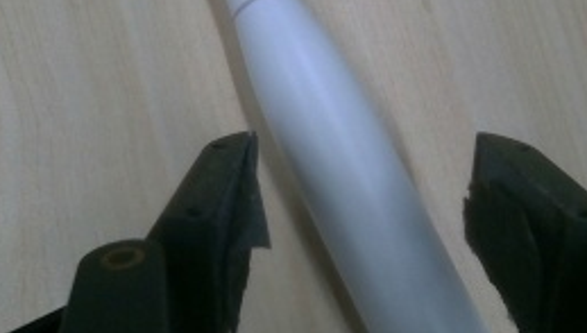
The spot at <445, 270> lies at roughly 10 cm from the camera.
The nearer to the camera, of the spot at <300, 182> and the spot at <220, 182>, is the spot at <220, 182>.
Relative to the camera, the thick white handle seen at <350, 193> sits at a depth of 12 cm.
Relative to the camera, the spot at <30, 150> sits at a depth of 13 cm.
